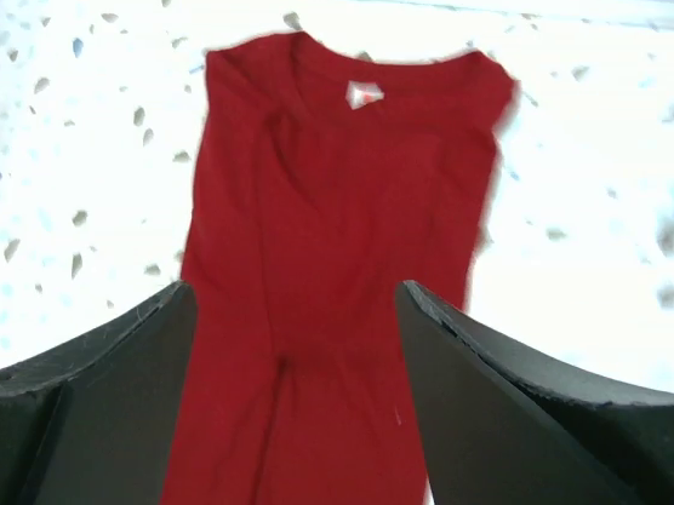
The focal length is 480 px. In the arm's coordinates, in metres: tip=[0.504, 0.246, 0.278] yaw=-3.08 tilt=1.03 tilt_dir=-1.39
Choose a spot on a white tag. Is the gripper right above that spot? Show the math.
White tag: pixel (363, 93)
Where the gripper would land: (353, 298)
Error right in the image ≈ 0.011 m
Error up in the image ≈ 0.173 m
Image right, in the arm's axes = (cos(yaw), sin(yaw)) = (cos(-3.08), sin(-3.08)) = (-0.998, -0.062)
Image up, in the arm's axes = (-sin(yaw), cos(yaw)) = (0.062, -0.998)
Move = error right × image right + error up × image up = 0.011 × (-0.998, -0.062) + 0.173 × (0.062, -0.998) = (0.000, -0.173) m
Target = tip + move = (0.504, 0.246) + (0.000, -0.173) = (0.504, 0.073) m
Distance to move = √(0.000² + (-0.173)²) = 0.173 m
Lined up (within 0.02 m)? 0.173 ≥ 0.02, so no
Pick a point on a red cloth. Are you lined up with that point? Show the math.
Red cloth: pixel (330, 202)
Where the gripper would land: (353, 298)
Error right in the image ≈ -0.018 m
Error up in the image ≈ 0.079 m
Image right, in the arm's axes = (cos(yaw), sin(yaw)) = (cos(-3.08), sin(-3.08)) = (-0.998, -0.062)
Image up, in the arm's axes = (-sin(yaw), cos(yaw)) = (0.062, -0.998)
Move = error right × image right + error up × image up = -0.018 × (-0.998, -0.062) + 0.079 × (0.062, -0.998) = (0.023, -0.078) m
Target = tip + move = (0.504, 0.246) + (0.023, -0.078) = (0.527, 0.168) m
Distance to move = √(0.023² + (-0.078)²) = 0.081 m
Lined up (within 0.02 m)? 0.081 ≥ 0.02, so no
